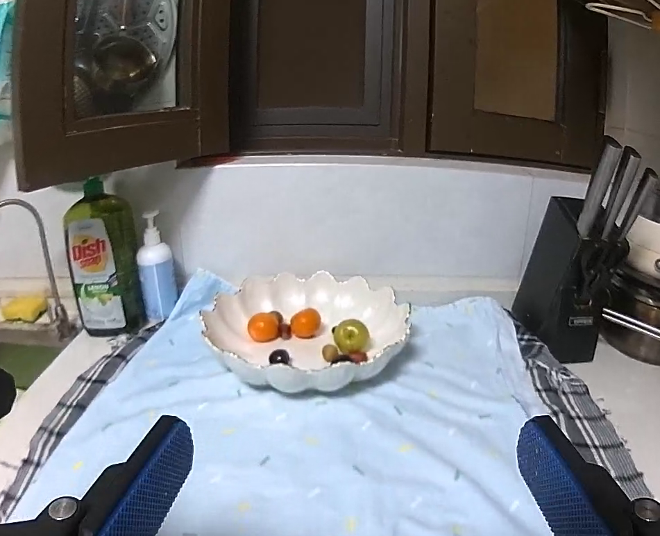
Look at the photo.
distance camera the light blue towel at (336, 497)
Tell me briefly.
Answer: I'd say 351 mm.
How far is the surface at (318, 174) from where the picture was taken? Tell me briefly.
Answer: Approximately 660 mm.
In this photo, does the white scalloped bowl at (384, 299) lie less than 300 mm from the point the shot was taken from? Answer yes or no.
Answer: No.
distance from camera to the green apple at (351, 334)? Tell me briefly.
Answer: Estimated at 561 mm.
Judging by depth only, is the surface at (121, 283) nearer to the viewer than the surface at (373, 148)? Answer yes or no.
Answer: Yes.
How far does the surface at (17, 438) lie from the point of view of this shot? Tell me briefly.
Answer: The depth is 386 mm.
